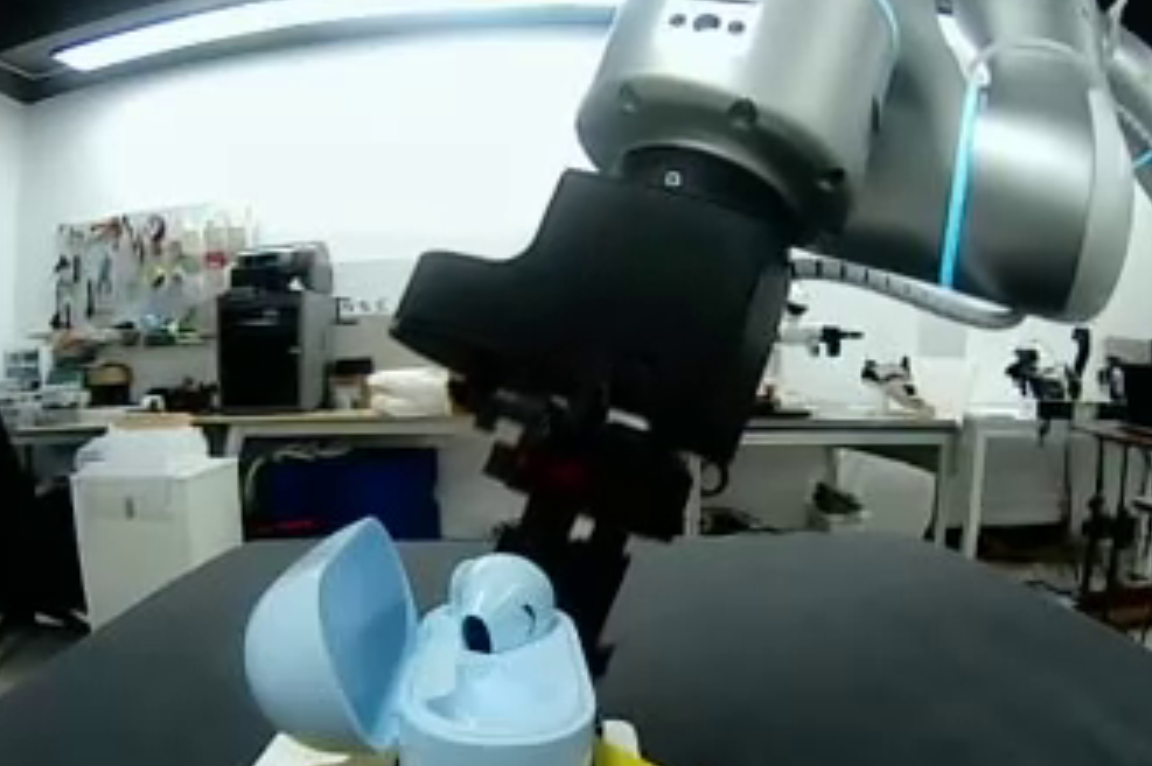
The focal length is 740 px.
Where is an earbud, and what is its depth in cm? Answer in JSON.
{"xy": [498, 596], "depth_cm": 10.6}
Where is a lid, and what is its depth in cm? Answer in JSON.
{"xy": [309, 701], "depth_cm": 10.0}
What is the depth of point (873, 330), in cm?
280.2
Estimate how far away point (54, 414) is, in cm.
281.5
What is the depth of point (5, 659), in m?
2.06
